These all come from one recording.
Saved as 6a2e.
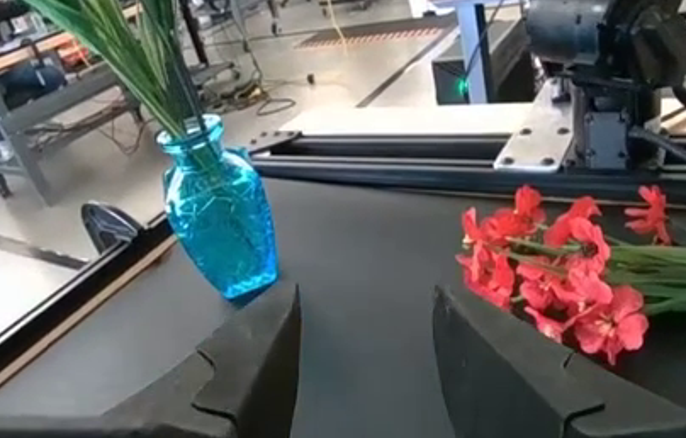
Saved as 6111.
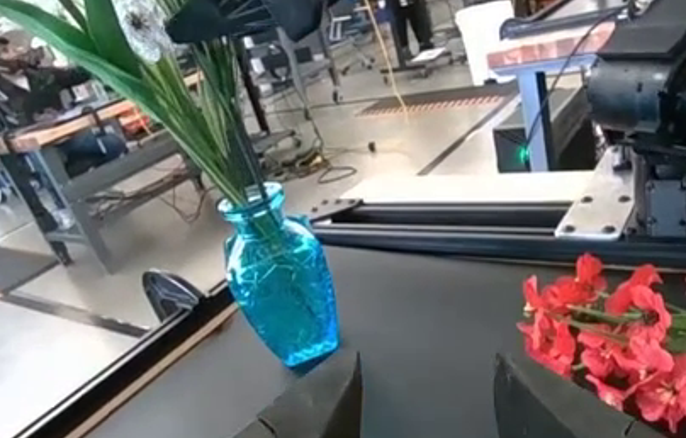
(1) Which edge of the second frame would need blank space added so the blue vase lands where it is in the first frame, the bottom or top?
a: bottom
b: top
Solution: a
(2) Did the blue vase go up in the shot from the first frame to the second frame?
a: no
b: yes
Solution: a
